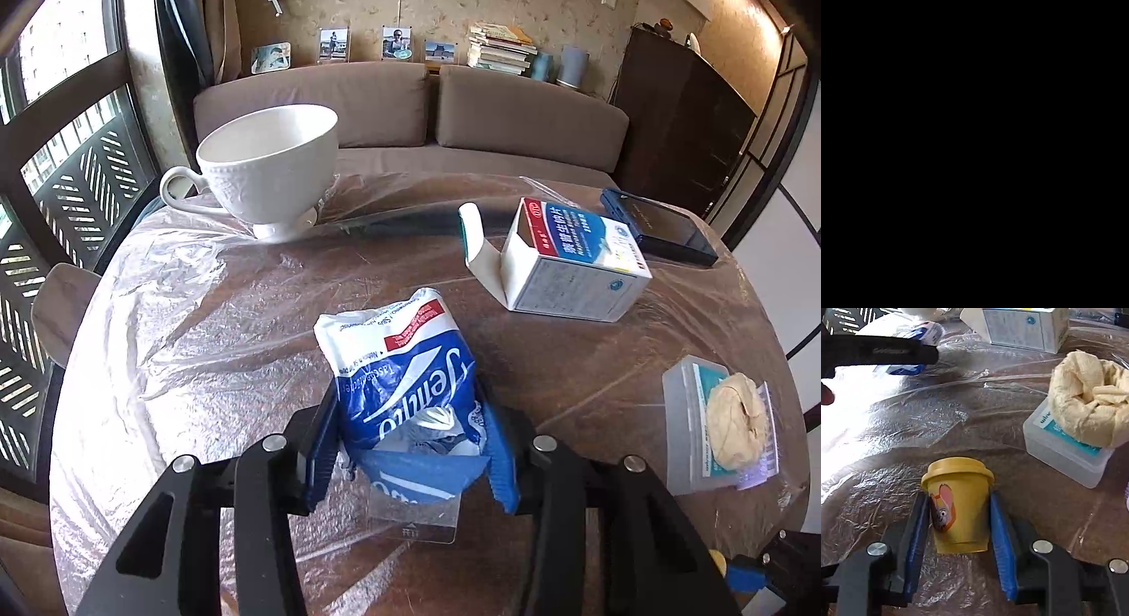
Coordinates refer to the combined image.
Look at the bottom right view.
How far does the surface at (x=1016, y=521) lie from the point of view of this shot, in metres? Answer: 0.099 m.
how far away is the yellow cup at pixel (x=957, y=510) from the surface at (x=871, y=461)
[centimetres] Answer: 11.5 cm.
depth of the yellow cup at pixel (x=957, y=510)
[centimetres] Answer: 11.5 cm.
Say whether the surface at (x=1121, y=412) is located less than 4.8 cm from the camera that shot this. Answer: No.
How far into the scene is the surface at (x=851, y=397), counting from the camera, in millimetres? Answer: 265 mm.
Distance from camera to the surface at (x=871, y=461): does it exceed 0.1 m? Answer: Yes.
